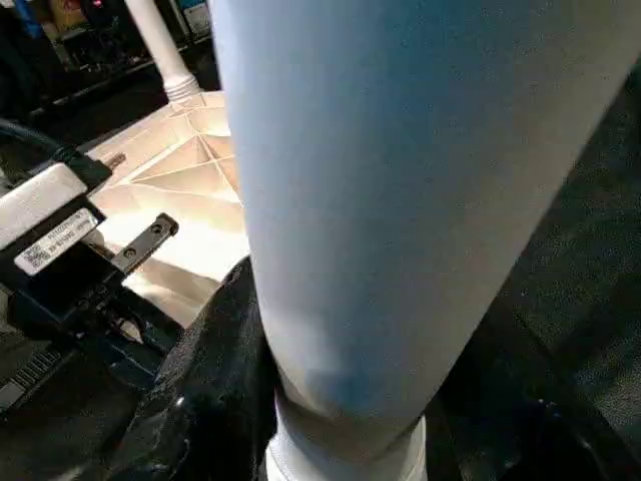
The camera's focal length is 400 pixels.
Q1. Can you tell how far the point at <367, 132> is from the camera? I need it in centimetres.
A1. Roughly 4.2 centimetres.

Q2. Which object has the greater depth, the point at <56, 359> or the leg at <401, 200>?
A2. The point at <56, 359>.

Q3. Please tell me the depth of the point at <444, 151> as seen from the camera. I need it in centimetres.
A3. Roughly 4.2 centimetres.

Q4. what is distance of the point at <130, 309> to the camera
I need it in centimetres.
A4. Roughly 21.9 centimetres.

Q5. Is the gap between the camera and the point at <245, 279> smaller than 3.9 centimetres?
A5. Nope.

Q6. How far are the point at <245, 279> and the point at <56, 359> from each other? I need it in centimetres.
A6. Roughly 19.8 centimetres.

